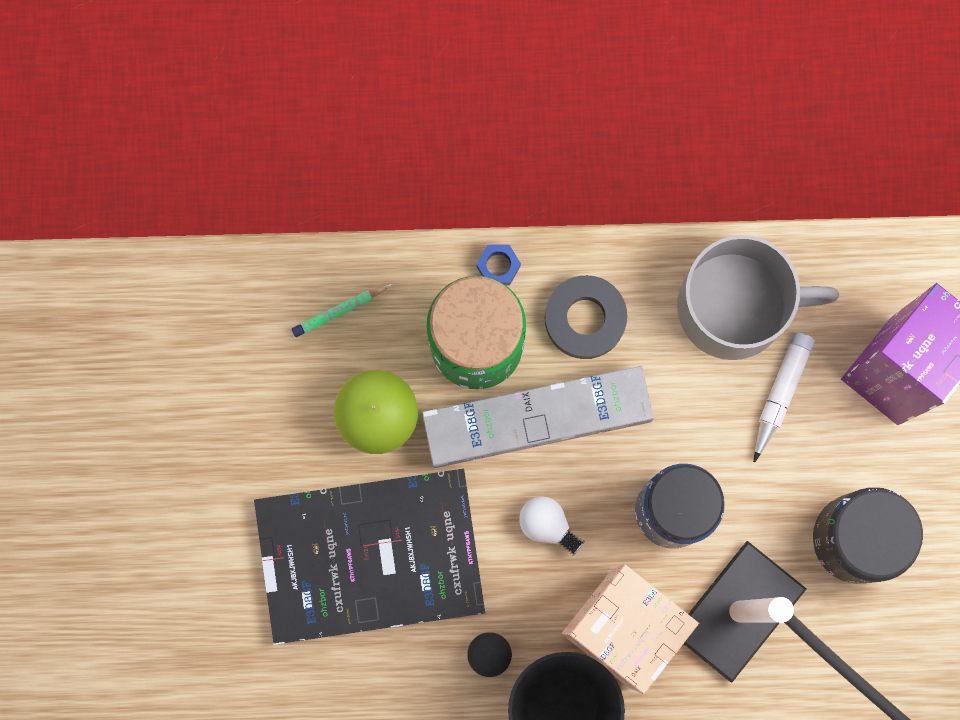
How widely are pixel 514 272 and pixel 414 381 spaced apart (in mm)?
124

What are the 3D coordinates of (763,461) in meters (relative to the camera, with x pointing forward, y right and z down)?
(1.890, 0.236, 0.084)

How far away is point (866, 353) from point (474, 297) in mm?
328

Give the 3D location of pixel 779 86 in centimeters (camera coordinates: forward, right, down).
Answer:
(268.4, 35.4, -32.3)

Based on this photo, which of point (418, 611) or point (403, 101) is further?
point (403, 101)

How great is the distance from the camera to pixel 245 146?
2.677m

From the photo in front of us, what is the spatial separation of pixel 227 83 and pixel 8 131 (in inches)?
10.39

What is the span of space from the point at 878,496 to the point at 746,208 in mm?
935

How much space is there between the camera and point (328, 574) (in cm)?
186.9

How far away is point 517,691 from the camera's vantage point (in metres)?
1.789

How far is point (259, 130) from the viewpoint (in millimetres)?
2680

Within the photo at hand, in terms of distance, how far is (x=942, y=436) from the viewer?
1893mm

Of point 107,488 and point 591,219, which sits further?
point 591,219

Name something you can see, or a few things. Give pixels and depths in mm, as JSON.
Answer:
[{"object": "box", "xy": [537, 417], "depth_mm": 1858}, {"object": "bulb", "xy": [548, 524], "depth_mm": 1849}]

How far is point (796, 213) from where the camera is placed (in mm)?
2667

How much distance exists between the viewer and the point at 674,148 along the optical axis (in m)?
2.676

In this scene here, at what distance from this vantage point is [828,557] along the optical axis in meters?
1.820

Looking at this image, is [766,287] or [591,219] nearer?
[766,287]
